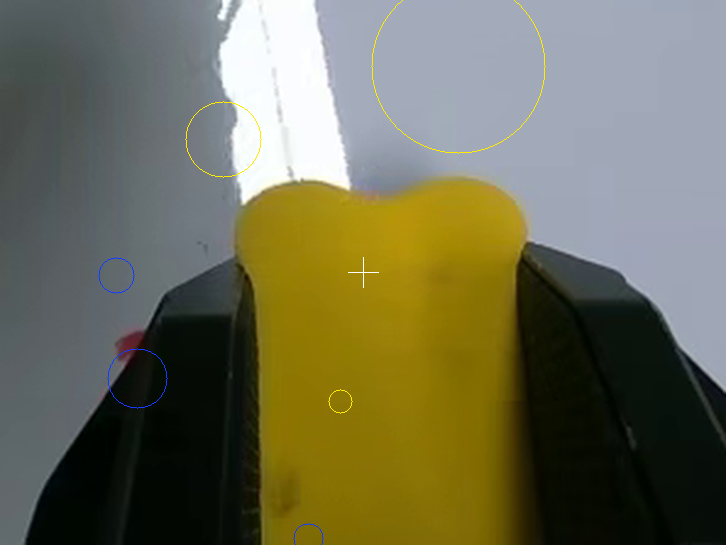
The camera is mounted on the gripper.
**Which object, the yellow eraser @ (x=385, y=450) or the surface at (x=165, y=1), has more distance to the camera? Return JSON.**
{"estimate": "surface at (x=165, y=1)"}

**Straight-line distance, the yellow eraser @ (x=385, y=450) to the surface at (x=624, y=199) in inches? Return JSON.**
{"estimate_in": 2.1}

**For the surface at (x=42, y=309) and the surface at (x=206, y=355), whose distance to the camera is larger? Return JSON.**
{"estimate": "surface at (x=42, y=309)"}

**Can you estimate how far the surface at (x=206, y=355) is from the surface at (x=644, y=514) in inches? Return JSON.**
{"estimate_in": 1.4}

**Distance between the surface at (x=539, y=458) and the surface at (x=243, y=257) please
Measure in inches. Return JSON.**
{"estimate_in": 1.3}

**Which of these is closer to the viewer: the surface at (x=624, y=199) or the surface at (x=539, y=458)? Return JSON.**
{"estimate": "surface at (x=539, y=458)"}

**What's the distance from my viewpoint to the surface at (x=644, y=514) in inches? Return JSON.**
{"estimate_in": 2.6}

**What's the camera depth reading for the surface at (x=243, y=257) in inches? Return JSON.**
{"estimate_in": 3.7}

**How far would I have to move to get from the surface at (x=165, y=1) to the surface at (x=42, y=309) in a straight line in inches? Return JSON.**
{"estimate_in": 1.7}

